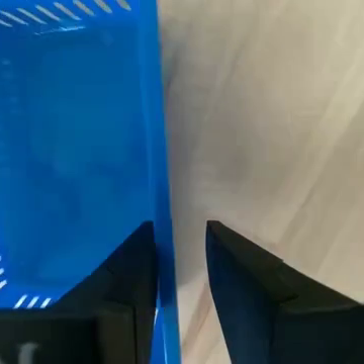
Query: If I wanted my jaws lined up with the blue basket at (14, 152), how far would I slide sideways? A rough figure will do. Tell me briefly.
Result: Close to 7 cm to the left.
